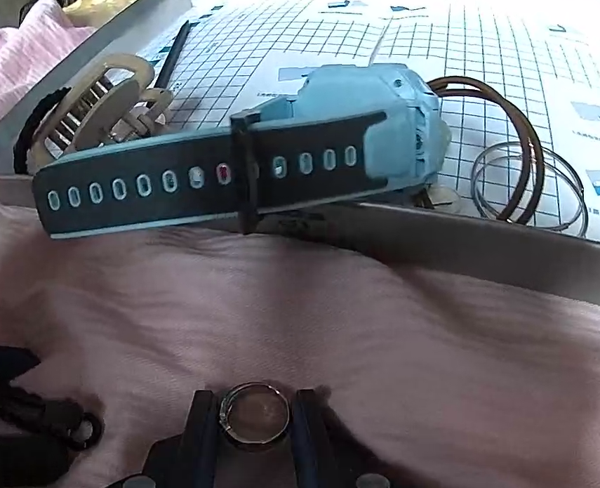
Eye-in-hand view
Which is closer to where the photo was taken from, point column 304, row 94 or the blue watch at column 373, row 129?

The blue watch at column 373, row 129

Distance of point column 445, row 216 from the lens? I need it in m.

0.104 m

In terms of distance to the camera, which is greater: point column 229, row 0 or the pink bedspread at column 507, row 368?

Point column 229, row 0

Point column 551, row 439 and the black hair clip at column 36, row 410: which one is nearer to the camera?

Point column 551, row 439

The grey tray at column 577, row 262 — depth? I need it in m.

0.096 m

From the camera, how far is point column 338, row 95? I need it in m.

0.124 m

